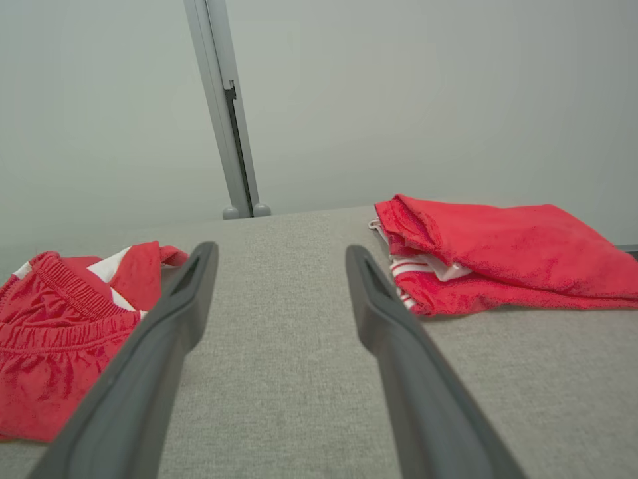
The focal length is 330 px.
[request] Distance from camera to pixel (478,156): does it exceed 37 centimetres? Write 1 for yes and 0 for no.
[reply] 1
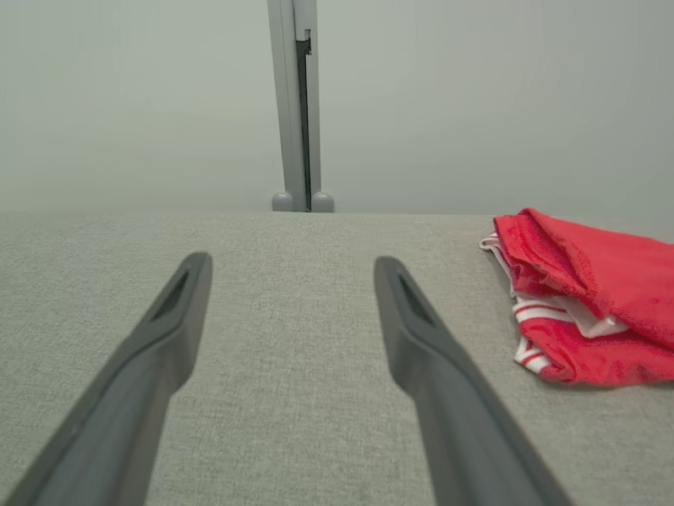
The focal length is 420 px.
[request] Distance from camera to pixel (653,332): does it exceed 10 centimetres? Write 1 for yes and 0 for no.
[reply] 1
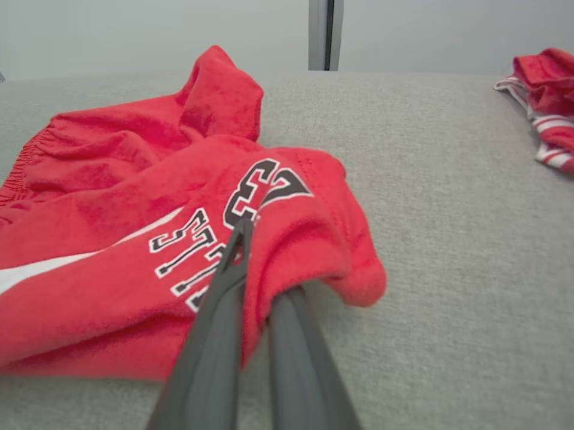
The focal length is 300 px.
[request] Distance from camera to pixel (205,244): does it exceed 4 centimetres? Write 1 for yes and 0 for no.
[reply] 1
